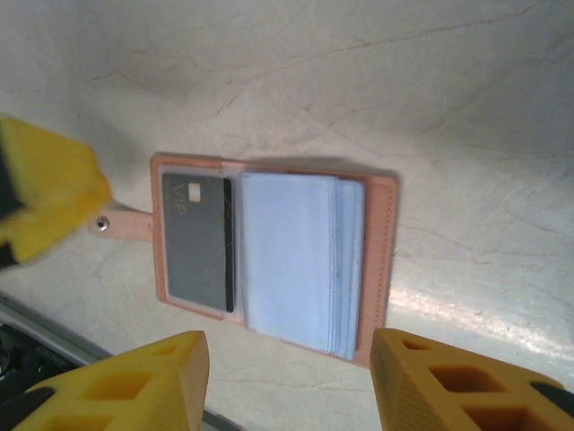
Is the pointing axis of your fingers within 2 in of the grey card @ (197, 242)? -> nope
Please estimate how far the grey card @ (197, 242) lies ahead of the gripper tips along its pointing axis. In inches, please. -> 4.9 in
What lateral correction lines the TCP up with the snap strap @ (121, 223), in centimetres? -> 12.4 cm left
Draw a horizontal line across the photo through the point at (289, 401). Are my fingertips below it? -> nope
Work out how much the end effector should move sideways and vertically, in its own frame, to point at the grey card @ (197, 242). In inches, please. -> 2.2 in left and 1.6 in down
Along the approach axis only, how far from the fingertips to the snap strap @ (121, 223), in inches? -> 6.5 in
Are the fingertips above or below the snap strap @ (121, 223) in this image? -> below
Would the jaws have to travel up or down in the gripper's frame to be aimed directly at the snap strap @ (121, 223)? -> down
